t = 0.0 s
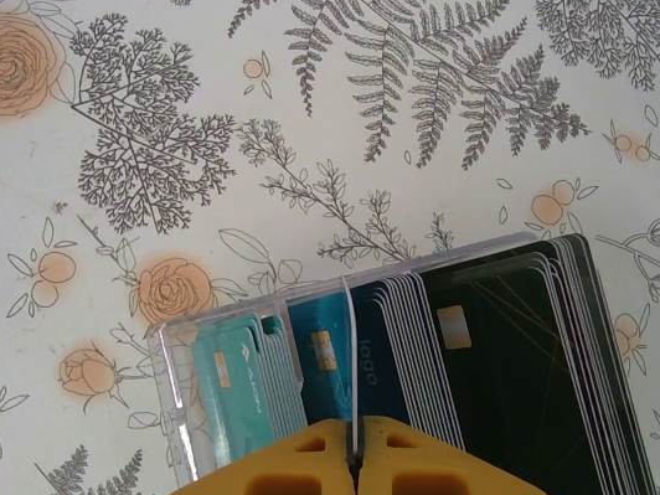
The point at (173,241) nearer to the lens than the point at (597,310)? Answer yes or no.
no
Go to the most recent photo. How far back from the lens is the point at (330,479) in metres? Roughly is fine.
around 0.07 m
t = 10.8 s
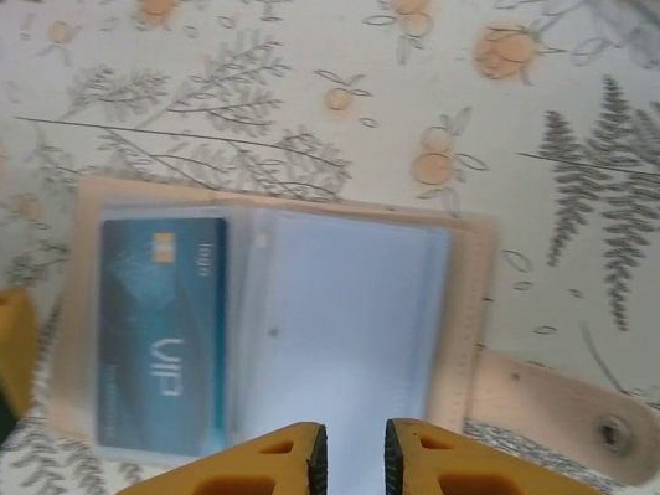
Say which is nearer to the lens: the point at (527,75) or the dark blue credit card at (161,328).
the point at (527,75)
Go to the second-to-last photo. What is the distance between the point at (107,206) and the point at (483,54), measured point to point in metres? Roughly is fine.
around 0.16 m
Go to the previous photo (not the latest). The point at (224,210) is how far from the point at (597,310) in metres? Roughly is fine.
around 0.13 m
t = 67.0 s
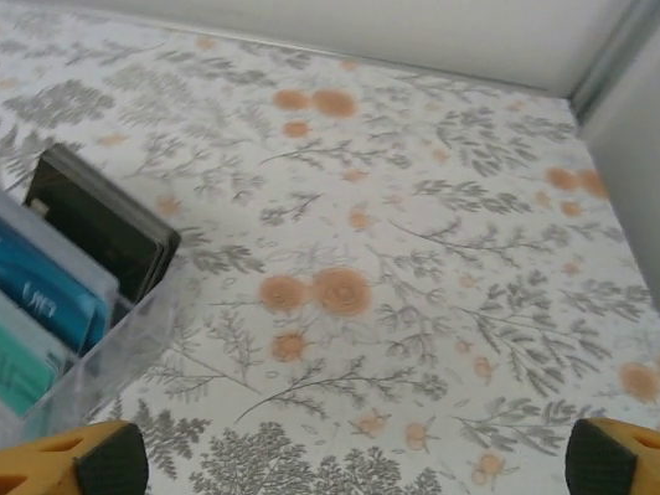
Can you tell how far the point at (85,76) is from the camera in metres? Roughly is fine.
around 0.42 m
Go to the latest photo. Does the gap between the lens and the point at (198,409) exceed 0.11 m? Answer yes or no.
yes
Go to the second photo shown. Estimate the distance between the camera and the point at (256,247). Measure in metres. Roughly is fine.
around 0.17 m
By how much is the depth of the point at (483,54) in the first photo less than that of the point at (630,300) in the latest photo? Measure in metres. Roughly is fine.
0.19 m
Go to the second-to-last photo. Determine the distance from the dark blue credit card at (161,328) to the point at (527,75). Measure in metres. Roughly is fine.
around 0.16 m
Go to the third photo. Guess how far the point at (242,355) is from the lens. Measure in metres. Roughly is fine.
around 0.30 m
